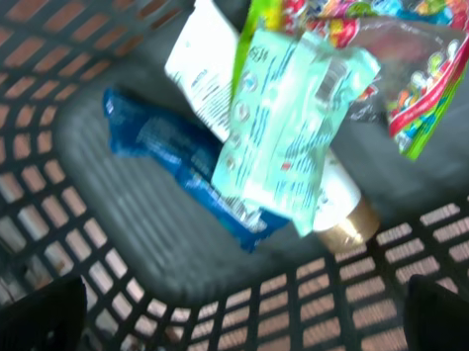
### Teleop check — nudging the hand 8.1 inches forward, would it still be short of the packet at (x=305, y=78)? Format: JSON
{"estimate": false}

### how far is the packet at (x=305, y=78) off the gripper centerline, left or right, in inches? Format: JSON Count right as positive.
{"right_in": 1.5}

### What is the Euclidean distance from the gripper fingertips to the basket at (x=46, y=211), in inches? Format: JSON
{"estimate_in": 9.3}

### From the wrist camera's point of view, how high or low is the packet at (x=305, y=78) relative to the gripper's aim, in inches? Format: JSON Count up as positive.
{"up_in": 1.7}

